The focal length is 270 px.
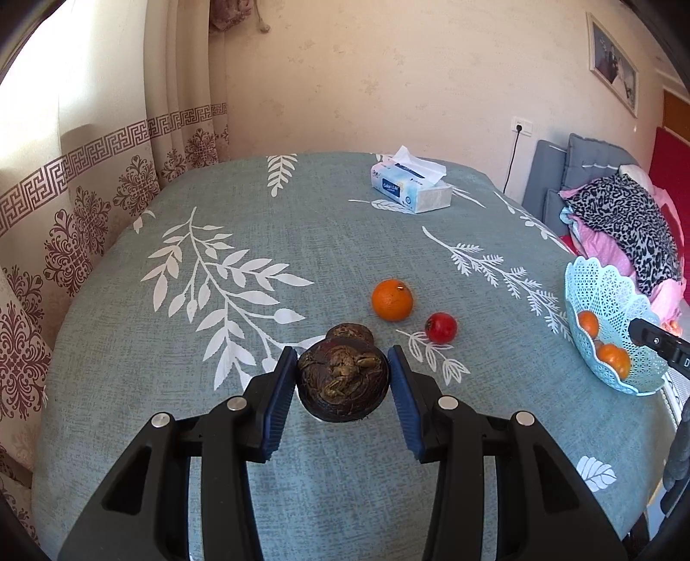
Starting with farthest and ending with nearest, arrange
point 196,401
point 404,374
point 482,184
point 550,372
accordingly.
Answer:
point 482,184 → point 550,372 → point 196,401 → point 404,374

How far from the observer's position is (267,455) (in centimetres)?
6.2

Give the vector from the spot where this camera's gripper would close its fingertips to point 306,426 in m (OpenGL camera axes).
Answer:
(-0.025, -0.066, -0.040)

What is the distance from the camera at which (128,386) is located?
6.40 inches

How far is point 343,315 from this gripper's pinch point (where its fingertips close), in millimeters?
121

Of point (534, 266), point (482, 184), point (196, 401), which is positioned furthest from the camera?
point (482, 184)

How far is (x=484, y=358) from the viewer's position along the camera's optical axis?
0.22 meters

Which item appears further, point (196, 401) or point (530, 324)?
point (530, 324)

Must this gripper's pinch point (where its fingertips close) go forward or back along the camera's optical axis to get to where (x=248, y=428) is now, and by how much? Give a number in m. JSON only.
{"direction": "back", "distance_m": 0.065}

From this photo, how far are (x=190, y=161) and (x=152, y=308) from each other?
64.8 centimetres

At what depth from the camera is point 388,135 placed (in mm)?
1078

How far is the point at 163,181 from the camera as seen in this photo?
1.644ft

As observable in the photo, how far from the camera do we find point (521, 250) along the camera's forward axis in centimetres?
35.8

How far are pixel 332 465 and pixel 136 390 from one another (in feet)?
0.57

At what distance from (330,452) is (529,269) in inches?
14.14

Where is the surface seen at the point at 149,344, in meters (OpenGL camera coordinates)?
(-0.184, -0.057, -0.201)

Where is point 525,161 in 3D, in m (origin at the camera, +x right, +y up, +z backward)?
(1.122, 0.757, -1.207)

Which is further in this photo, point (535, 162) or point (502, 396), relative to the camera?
point (535, 162)

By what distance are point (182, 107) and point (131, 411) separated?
2.571 feet

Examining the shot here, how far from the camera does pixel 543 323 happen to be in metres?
0.25

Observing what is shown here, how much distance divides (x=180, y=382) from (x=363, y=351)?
169 millimetres

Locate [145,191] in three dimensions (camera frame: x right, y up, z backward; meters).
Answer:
(-0.424, 0.202, -0.431)

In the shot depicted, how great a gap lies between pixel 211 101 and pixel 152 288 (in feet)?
3.15

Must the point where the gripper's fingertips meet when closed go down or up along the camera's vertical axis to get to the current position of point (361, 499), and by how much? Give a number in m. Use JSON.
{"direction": "down", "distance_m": 0.104}

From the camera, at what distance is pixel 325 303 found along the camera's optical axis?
10.30 inches

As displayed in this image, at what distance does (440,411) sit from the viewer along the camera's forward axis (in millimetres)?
69

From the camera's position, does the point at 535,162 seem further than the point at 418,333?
Yes
